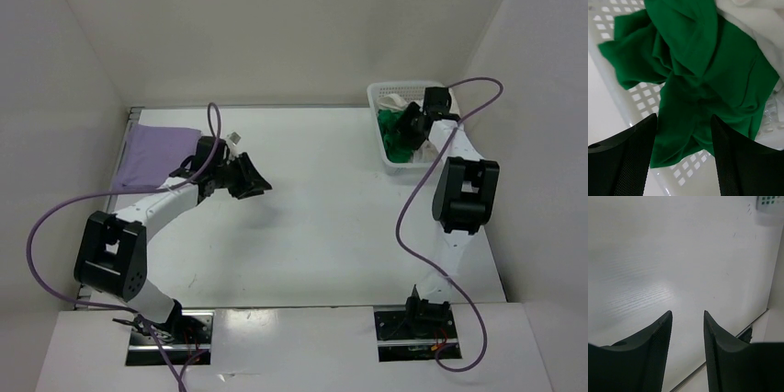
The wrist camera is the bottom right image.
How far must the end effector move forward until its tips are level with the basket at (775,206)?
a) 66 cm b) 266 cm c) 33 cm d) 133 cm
c)
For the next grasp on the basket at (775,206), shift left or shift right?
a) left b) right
b)
